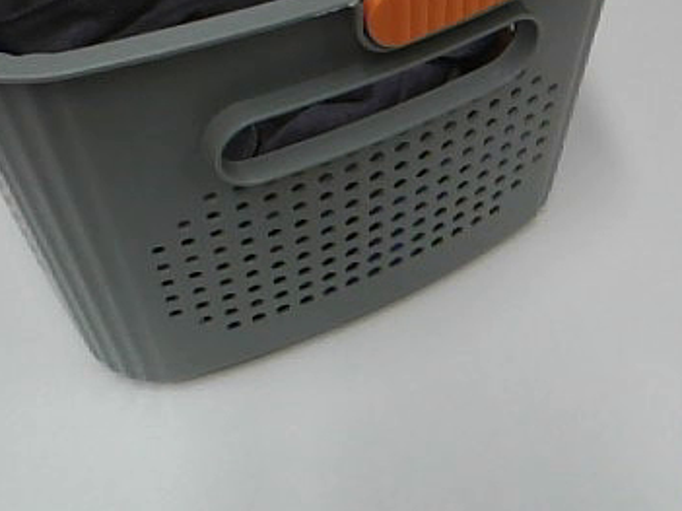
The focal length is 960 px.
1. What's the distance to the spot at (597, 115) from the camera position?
498 mm
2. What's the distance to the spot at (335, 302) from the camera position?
397 mm
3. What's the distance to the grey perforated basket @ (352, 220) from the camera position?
359 mm
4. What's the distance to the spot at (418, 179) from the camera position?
360 mm
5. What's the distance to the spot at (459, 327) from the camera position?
422 mm
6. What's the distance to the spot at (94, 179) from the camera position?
289 mm
